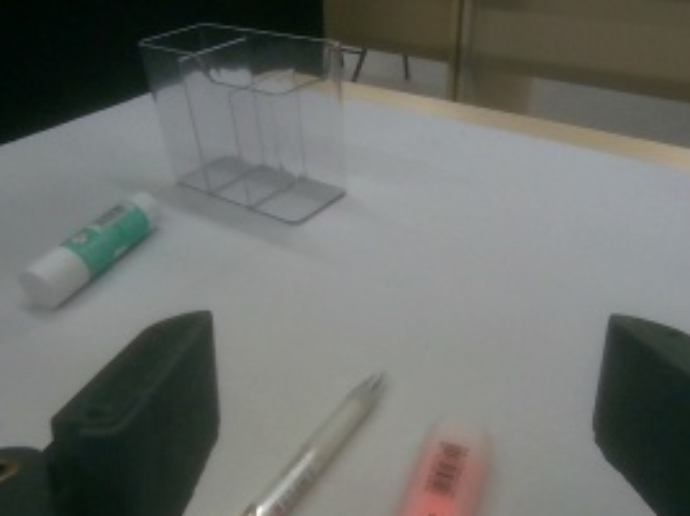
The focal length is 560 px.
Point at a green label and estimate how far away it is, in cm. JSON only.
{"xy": [101, 242], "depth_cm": 32.7}
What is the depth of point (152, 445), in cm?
7.1
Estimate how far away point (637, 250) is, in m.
0.333
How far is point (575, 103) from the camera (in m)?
2.322
